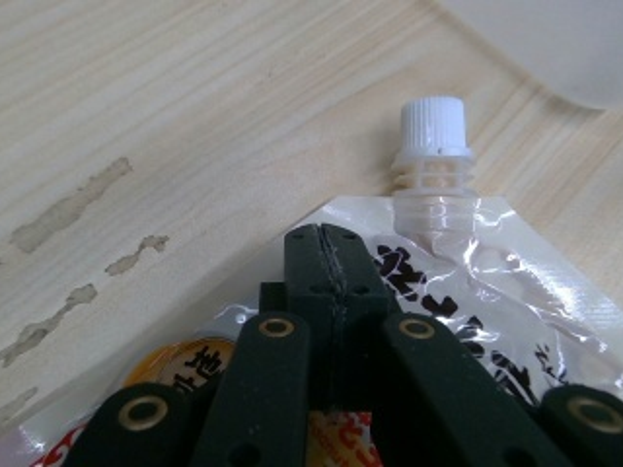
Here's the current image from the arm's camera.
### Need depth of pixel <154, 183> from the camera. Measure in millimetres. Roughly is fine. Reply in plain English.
The camera's distance to pixel <154, 183> comes out to 123 millimeters.

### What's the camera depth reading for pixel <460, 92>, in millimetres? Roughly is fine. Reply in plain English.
Looking through the camera, pixel <460, 92> is about 148 millimeters away.

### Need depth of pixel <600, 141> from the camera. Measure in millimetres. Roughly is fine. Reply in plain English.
The depth of pixel <600, 141> is 149 millimeters.

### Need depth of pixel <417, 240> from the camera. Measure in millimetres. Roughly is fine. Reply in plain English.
Measured from the camera, pixel <417, 240> is 105 millimeters away.

